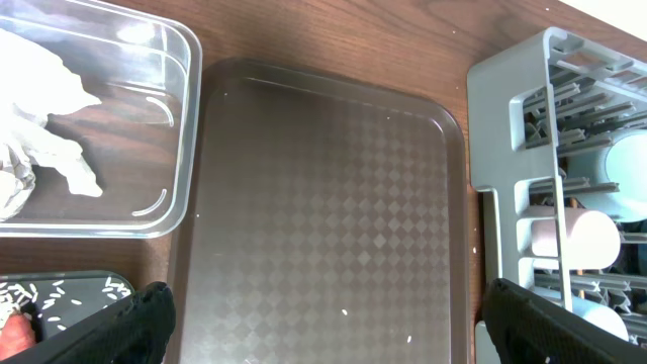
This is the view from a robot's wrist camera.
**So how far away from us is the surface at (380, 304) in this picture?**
32.9 centimeters

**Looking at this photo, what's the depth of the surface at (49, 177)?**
23.9 centimeters

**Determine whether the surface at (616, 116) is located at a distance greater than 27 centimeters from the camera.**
yes

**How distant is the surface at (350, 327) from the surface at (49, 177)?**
27.8 centimeters

